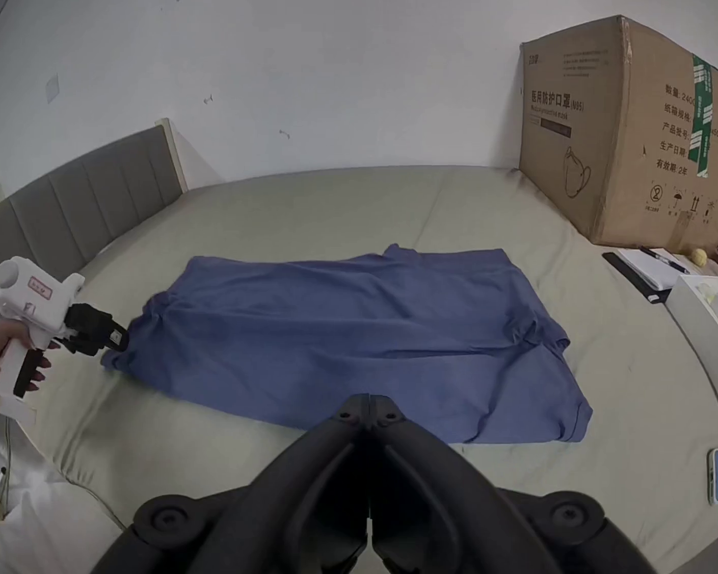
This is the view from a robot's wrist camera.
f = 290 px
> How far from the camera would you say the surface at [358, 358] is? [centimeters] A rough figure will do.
33
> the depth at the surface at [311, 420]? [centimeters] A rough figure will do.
27
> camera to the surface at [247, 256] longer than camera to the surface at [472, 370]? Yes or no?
yes
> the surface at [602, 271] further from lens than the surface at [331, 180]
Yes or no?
no
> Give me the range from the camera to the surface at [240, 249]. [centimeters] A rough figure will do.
59
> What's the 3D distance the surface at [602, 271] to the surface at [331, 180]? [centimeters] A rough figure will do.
83
